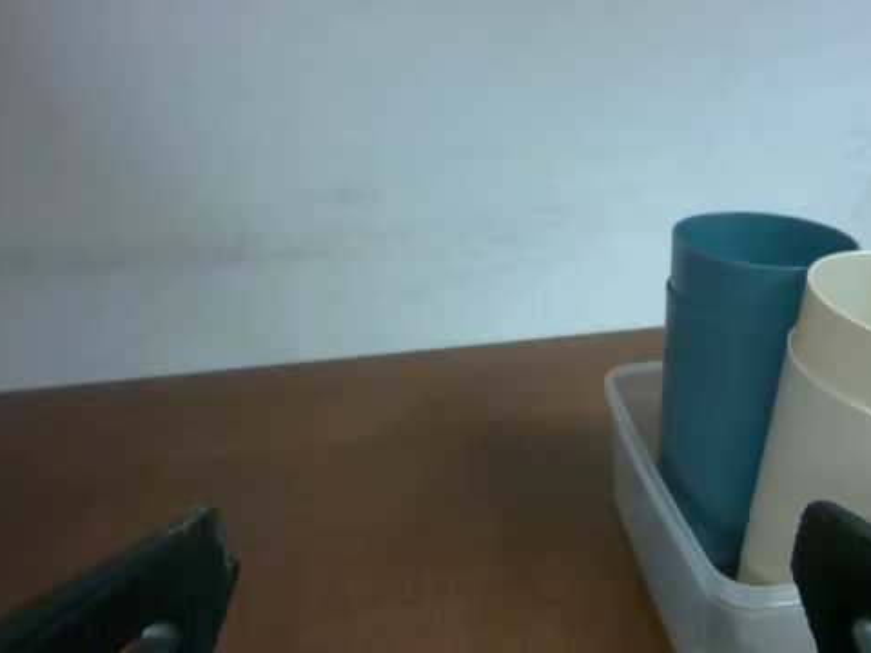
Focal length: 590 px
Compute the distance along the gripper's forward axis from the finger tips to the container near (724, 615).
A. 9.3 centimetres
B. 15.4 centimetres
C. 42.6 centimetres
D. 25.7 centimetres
A. 9.3 centimetres
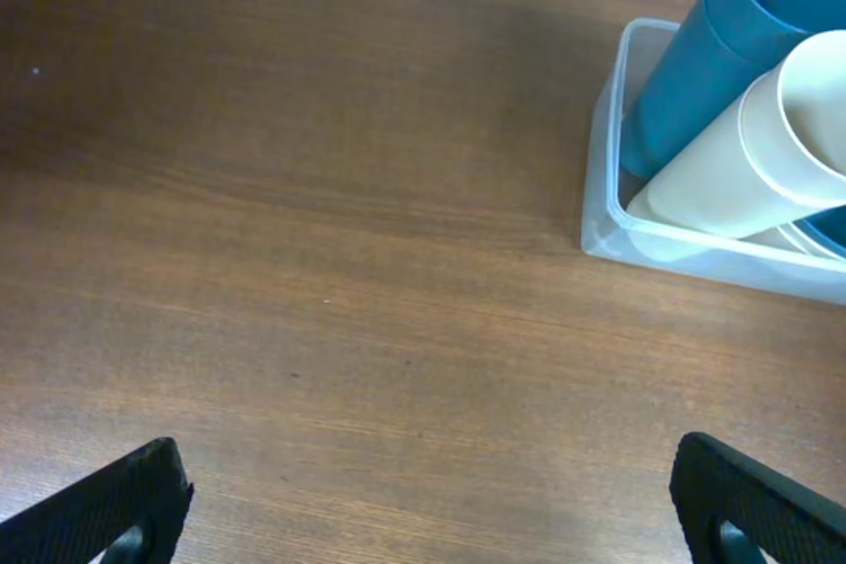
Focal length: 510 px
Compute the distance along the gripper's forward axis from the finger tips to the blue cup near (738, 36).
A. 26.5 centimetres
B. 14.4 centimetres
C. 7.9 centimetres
A. 26.5 centimetres
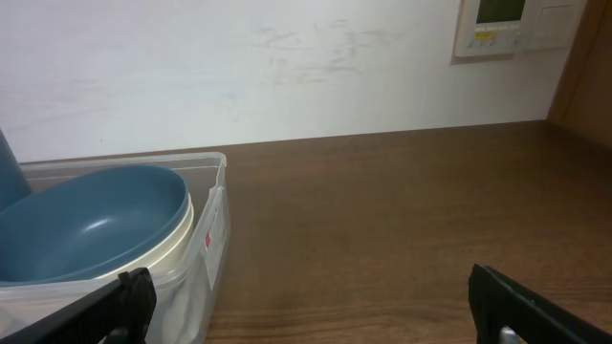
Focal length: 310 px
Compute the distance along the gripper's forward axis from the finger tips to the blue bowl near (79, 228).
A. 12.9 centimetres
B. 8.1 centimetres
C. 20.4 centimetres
C. 20.4 centimetres
